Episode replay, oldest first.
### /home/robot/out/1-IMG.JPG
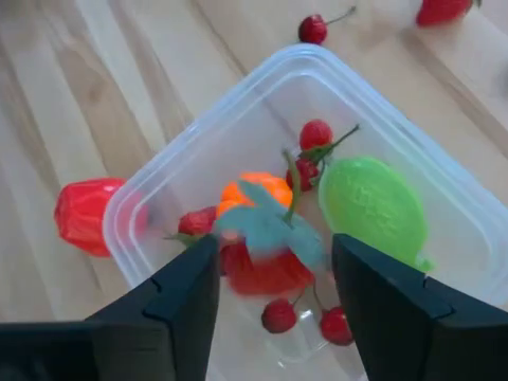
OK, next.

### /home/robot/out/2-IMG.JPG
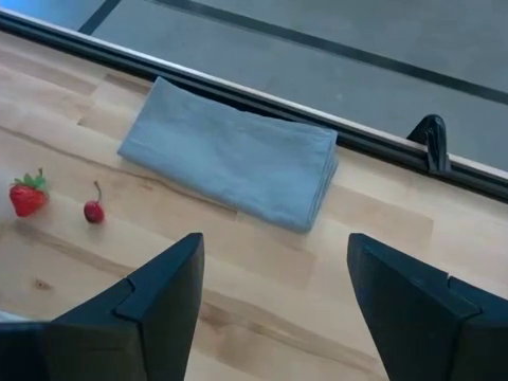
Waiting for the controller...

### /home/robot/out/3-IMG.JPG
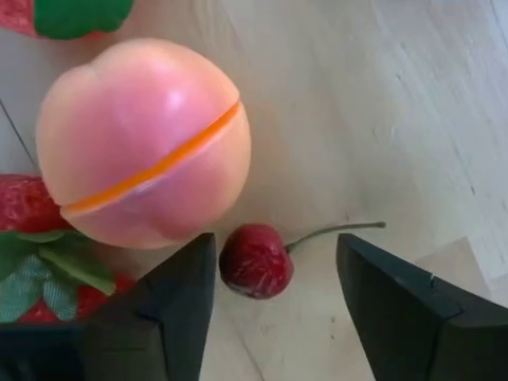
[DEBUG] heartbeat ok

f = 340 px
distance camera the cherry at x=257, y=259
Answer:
around 10.4 cm
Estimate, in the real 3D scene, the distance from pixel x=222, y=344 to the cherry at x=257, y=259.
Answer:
around 4.2 cm
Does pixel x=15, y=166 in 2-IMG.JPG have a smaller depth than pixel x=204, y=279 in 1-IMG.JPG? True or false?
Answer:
false
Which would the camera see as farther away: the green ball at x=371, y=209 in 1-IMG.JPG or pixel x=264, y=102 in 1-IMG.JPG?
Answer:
pixel x=264, y=102 in 1-IMG.JPG
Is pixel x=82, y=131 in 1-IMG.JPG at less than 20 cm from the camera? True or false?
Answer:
false
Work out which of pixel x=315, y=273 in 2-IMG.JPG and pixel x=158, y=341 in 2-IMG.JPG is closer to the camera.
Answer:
pixel x=158, y=341 in 2-IMG.JPG
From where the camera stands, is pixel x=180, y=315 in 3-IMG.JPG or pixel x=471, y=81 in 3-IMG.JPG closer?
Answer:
pixel x=180, y=315 in 3-IMG.JPG
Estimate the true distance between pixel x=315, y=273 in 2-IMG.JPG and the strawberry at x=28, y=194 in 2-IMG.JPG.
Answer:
around 31.3 cm
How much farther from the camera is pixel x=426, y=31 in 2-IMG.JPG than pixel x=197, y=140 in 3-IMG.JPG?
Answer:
172.4 cm
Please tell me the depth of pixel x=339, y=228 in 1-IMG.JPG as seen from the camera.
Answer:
around 20.2 cm
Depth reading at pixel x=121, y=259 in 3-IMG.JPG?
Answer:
around 11.8 cm
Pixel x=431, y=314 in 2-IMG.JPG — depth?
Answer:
around 6.8 cm
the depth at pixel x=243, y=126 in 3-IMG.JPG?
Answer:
around 8.6 cm
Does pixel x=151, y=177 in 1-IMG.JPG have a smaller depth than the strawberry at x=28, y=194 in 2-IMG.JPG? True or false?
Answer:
true
